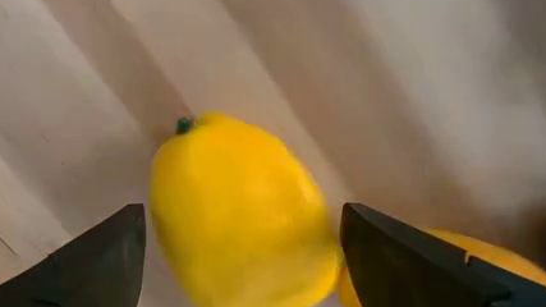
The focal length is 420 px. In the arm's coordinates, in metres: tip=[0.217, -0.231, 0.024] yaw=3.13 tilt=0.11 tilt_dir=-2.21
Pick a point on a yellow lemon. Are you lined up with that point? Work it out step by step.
Yellow lemon: pixel (242, 227)
Spot straight below the gripper: (253, 221)
Error right in the image ~ -0.003 m
Error up in the image ~ 0.002 m
Image right, in the arm's axes = (cos(yaw), sin(yaw)) = (cos(3.13), sin(3.13)) = (-1.000, 0.012)
Image up, in the arm's axes = (-sin(yaw), cos(yaw)) = (-0.012, -1.000)
Move = error right * image right + error up * image up = -0.003 * (-1.000, 0.012) + 0.002 * (-0.012, -1.000) = (0.003, -0.002) m
Goal = tip + move = (0.217, -0.231) + (0.003, -0.002) = (0.220, -0.233) m
Length of the move = sqrt(0.003**2 + (-0.002)**2) = 0.004 m
Lined up (within 0.02 m)? 0.004 < 0.02, so yes
